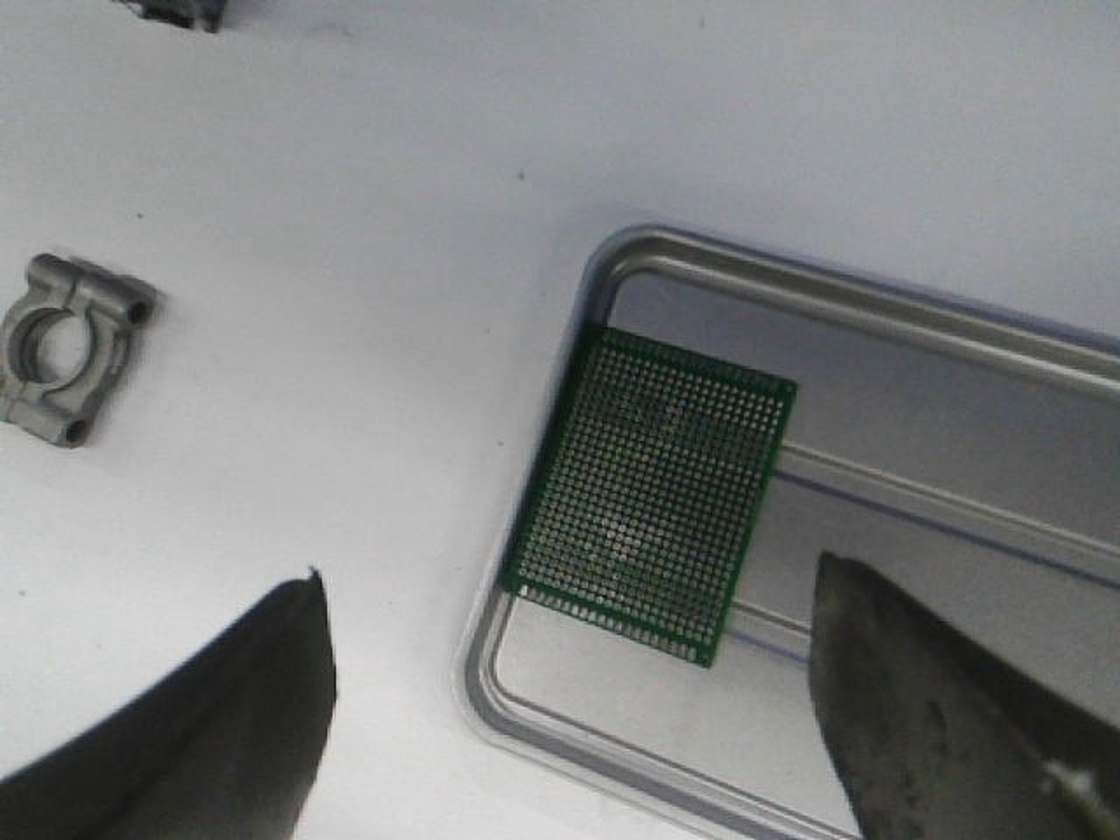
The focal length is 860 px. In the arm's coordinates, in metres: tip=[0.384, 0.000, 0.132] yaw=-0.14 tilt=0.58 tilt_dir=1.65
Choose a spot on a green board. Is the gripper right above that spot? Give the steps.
Green board: pixel (655, 462)
Where the gripper would land: (639, 604)
Error right in the image ≈ 0.007 m
Error up in the image ≈ 0.038 m
Image right, in the arm's axes = (cos(yaw), sin(yaw)) = (cos(-0.14), sin(-0.14)) = (0.990, -0.140)
Image up, in the arm's axes = (-sin(yaw), cos(yaw)) = (0.140, 0.990)
Move = error right × image right + error up × image up = 0.007 × (0.990, -0.140) + 0.038 × (0.140, 0.990) = (0.012, 0.037) m
New position = tip + move = (0.384, 0.000) + (0.012, 0.037) = (0.396, 0.037) m
Length of the move = √(0.012² + 0.037²) = 0.039 m
Lined up (within 0.02 m)? 0.039 ≥ 0.02, so no
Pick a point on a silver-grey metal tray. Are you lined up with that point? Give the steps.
Silver-grey metal tray: pixel (951, 455)
Where the gripper would land: (639, 604)
Error right in the image ≈ 0.085 m
Error up in the image ≈ 0.037 m
Image right, in the arm's axes = (cos(yaw), sin(yaw)) = (cos(-0.14), sin(-0.14)) = (0.990, -0.140)
Image up, in the arm's axes = (-sin(yaw), cos(yaw)) = (0.140, 0.990)
Move = error right × image right + error up × image up = 0.085 × (0.990, -0.140) + 0.037 × (0.140, 0.990) = (0.089, 0.025) m
New position = tip + move = (0.384, 0.000) + (0.089, 0.025) = (0.473, 0.025) m
Length of the move = √(0.089² + 0.025²) = 0.092 m
Lined up (within 0.02 m)? 0.092 ≥ 0.02, so no
